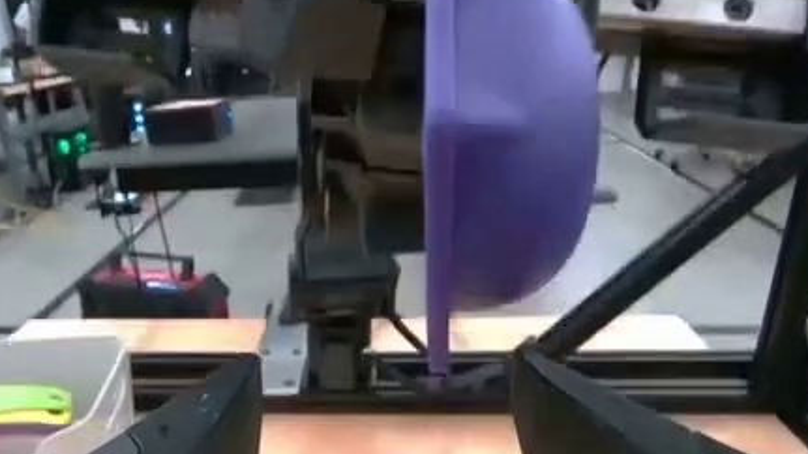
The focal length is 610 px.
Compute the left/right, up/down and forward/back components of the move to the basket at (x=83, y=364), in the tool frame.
left by 8.4 inches, down by 6.8 inches, forward by 13.7 inches
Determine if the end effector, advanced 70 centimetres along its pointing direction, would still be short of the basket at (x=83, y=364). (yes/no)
no
